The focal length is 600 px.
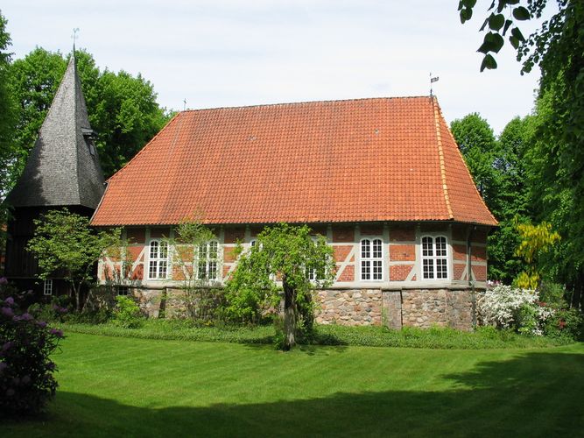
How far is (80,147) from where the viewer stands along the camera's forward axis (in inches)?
1094

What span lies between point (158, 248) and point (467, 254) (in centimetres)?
1199

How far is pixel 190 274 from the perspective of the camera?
870 inches

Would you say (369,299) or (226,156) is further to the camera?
(226,156)

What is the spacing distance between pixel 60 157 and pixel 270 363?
54.4 ft

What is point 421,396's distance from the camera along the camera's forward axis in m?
11.7

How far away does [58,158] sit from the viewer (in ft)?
88.9

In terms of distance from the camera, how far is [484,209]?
23094 millimetres

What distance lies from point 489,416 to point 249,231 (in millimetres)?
14422

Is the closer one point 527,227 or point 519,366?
point 519,366

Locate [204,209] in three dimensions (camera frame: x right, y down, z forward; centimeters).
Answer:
(-345, -36, 2377)

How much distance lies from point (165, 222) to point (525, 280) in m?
17.4

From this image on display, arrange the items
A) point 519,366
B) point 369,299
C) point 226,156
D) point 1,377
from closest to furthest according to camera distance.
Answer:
point 1,377, point 519,366, point 369,299, point 226,156

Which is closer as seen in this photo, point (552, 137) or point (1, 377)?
point (1, 377)

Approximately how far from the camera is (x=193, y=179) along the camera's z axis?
25.2 metres

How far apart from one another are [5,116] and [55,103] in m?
6.20

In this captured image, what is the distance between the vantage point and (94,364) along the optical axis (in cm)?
1441

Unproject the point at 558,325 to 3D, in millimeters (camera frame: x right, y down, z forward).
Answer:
(9537, 3812, 21625)

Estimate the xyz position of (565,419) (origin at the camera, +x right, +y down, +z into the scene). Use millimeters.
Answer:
(4530, 3317, 10008)

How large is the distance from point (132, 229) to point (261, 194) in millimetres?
5544

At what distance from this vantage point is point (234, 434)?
8703 millimetres

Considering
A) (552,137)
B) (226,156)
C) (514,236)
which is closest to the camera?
(552,137)

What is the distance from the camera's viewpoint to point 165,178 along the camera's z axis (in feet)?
84.2
